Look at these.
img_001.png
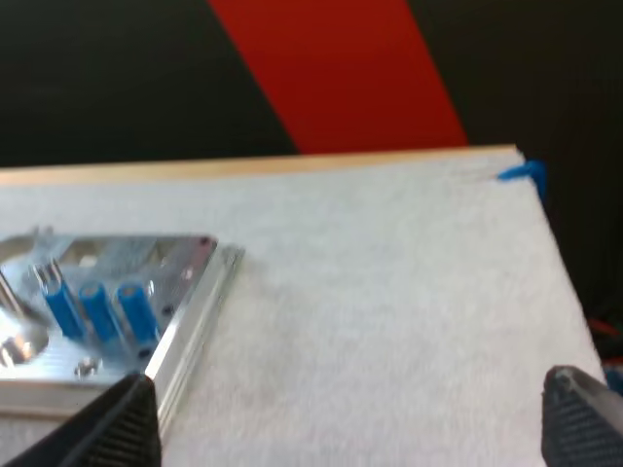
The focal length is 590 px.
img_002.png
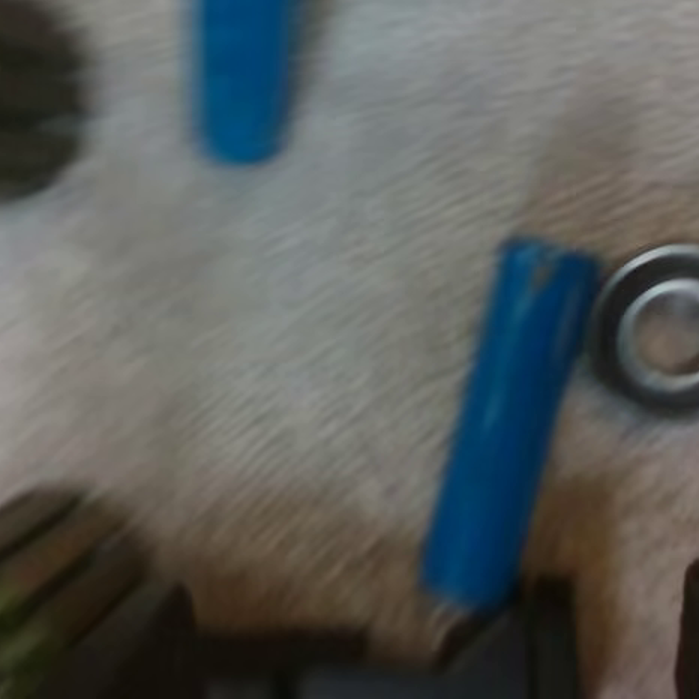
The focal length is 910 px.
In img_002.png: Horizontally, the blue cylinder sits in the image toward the right.
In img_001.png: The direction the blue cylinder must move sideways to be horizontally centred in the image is right.
